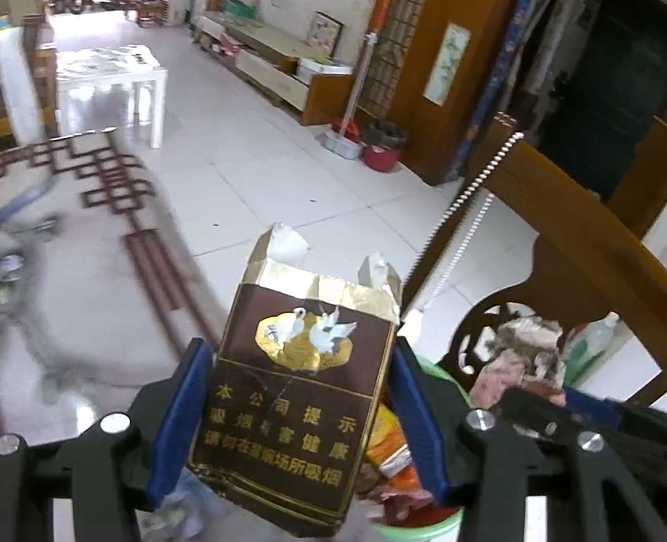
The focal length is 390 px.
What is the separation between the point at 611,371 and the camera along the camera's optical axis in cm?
126.4

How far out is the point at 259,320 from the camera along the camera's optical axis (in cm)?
11.2

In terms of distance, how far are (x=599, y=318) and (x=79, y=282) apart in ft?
1.922

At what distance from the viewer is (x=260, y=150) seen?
2109 millimetres

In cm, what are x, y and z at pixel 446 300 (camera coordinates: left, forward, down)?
(-48.6, 163.6, 12.9)

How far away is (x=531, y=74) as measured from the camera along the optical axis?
2528 millimetres

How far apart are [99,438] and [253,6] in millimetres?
3896

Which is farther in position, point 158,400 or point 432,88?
point 432,88

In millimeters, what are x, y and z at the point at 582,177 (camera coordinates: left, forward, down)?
(-2496, 3247, -873)

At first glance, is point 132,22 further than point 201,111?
Yes

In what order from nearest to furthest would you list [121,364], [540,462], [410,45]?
[540,462] → [121,364] → [410,45]

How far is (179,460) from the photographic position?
3.04 inches

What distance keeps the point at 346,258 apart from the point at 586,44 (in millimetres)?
3269

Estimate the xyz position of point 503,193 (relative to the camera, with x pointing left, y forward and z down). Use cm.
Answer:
(-22.2, 46.9, -9.8)

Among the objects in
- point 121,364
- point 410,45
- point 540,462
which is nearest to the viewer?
point 540,462

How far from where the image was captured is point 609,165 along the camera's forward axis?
2990mm

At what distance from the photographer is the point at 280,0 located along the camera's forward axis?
9.023 ft

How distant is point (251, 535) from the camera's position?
0.237 meters

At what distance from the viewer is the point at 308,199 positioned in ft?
6.189

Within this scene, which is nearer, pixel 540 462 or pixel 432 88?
pixel 540 462

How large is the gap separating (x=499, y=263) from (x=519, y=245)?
319 mm

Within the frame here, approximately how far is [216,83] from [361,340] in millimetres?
3084

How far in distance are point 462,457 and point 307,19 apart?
3241 millimetres
